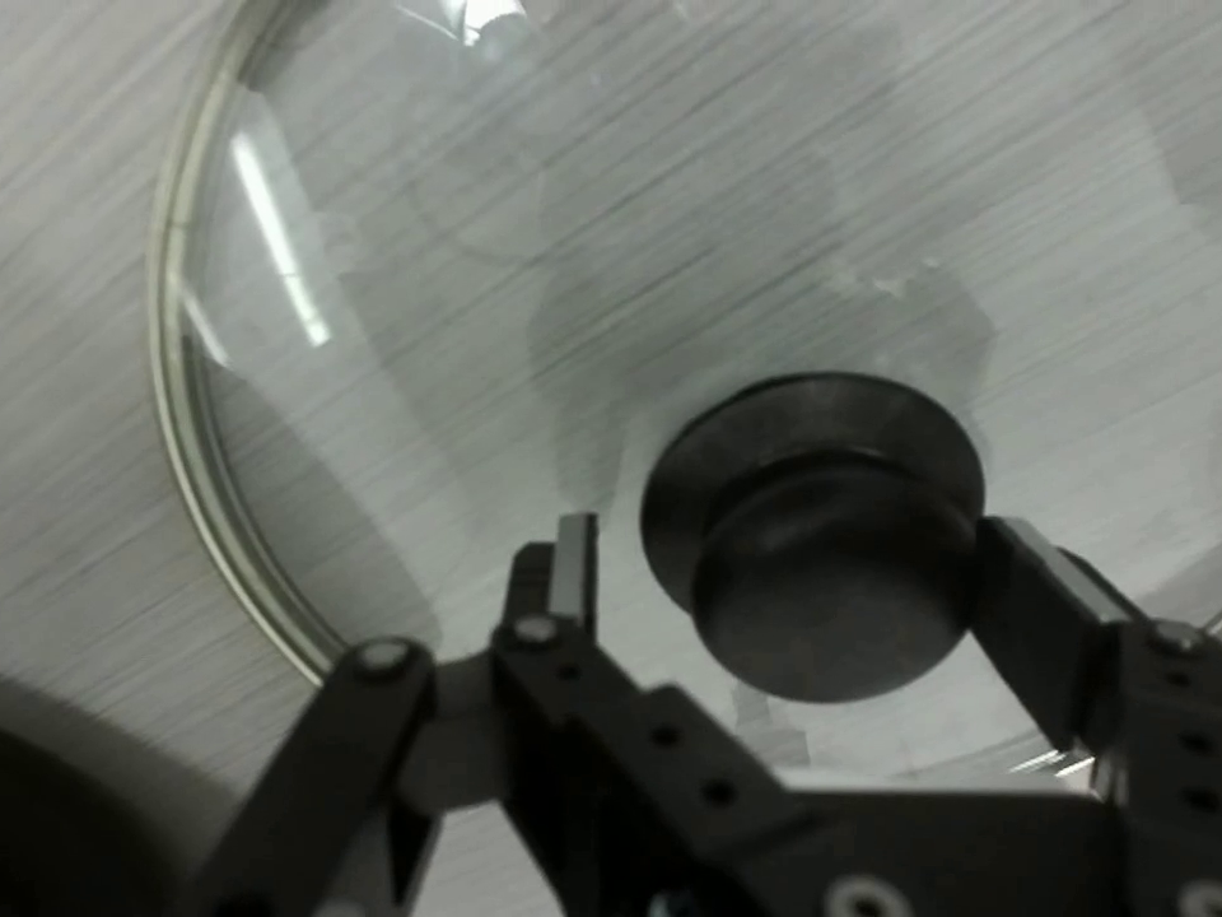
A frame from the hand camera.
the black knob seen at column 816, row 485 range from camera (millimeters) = 160
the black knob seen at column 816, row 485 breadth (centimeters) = 6.3
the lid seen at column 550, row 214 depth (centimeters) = 17.1
